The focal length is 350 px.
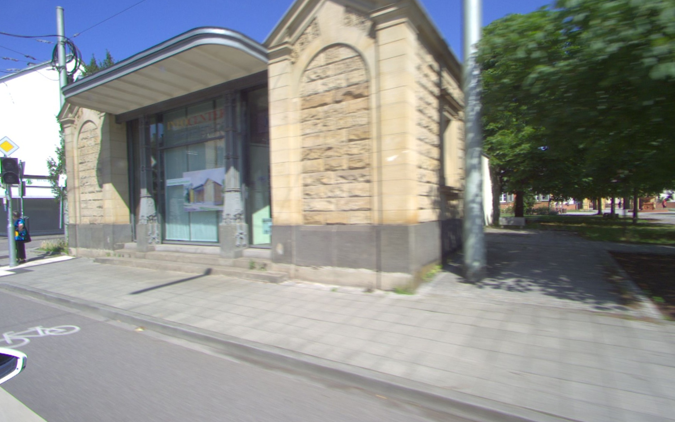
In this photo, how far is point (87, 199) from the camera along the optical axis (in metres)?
11.5

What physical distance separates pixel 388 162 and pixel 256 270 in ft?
10.8

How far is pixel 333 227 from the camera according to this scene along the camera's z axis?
253 inches

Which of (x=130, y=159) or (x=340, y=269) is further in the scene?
(x=130, y=159)

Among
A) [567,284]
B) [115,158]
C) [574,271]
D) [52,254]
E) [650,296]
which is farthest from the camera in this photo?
[52,254]

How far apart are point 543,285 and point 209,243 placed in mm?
6787

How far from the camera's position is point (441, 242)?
21.1 feet

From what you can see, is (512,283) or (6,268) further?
(6,268)

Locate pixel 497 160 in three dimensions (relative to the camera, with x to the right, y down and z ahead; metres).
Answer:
(8.83, -2.65, 19.58)

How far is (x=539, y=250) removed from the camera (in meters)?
8.68

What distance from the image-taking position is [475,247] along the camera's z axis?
9.44 metres

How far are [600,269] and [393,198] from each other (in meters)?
4.23

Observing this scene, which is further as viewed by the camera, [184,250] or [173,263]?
[184,250]

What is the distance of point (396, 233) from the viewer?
21.8 feet

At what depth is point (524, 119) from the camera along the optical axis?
529 centimetres

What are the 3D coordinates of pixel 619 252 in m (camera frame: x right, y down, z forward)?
(6.74, 0.94, 8.41)

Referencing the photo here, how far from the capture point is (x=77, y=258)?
35.6ft

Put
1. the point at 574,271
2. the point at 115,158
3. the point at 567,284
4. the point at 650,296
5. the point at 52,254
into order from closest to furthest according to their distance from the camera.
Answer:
the point at 650,296
the point at 567,284
the point at 574,271
the point at 115,158
the point at 52,254

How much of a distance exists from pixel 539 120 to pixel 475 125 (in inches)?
43.2

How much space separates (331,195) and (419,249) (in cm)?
248

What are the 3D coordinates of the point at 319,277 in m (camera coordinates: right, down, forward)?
(-0.34, 1.19, 6.59)

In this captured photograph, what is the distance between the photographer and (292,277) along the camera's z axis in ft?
22.6

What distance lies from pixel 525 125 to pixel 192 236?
827 centimetres
